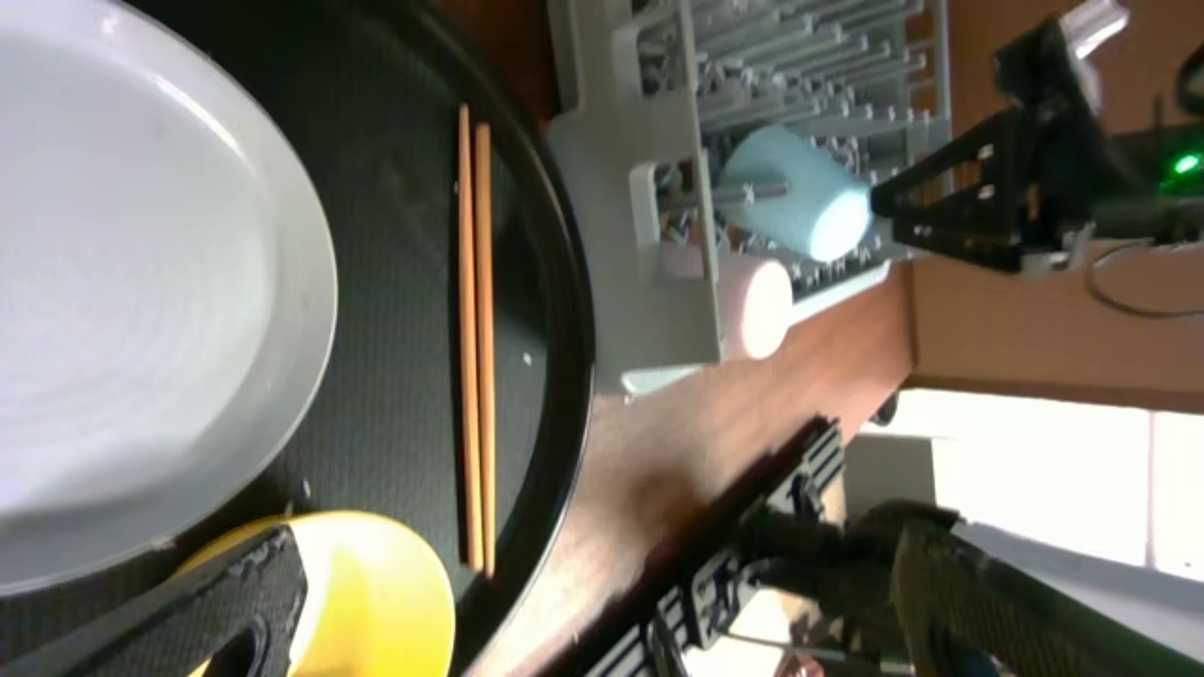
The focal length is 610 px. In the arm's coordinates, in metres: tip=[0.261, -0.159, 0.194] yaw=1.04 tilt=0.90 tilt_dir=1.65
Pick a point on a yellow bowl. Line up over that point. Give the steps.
Yellow bowl: pixel (379, 612)
Spot straight below the gripper: (227, 426)
Gap right in the picture ≈ 0.057 m
Gap up in the picture ≈ -0.086 m
Picture right, in the arm's axes = (cos(yaw), sin(yaw)) = (cos(1.04), sin(1.04)) = (0.506, 0.862)
Picture up, in the arm's axes = (-sin(yaw), cos(yaw)) = (-0.862, 0.506)
Move = gap right · picture right + gap up · picture up = 0.057 · (0.506, 0.862) + (-0.086) · (-0.862, 0.506) = (0.103, 0.006) m
Target = tip + move = (0.261, -0.159) + (0.103, 0.006) = (0.364, -0.153) m
Distance to move = √(0.103² + 0.006²) = 0.103 m
Lined up before the move (within 0.02 m)? 0.103 ≥ 0.02, so no
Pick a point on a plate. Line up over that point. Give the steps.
Plate: pixel (170, 294)
Spot straight below the gripper: (227, 426)
Gap right in the picture ≈ -0.019 m
Gap up in the picture ≈ 0.052 m
Picture right, in the arm's axes = (cos(yaw), sin(yaw)) = (cos(1.04), sin(1.04)) = (0.506, 0.862)
Picture up, in the arm's axes = (-sin(yaw), cos(yaw)) = (-0.862, 0.506)
Move = gap right · picture right + gap up · picture up = -0.019 · (0.506, 0.862) + 0.052 · (-0.862, 0.506) = (-0.054, 0.010) m
Target = tip + move = (0.261, -0.159) + (-0.054, 0.010) = (0.207, -0.149) m
Distance to move = √((-0.054)² + 0.010²) = 0.055 m
Lined up before the move (within 0.02 m)? 0.055 ≥ 0.02, so no
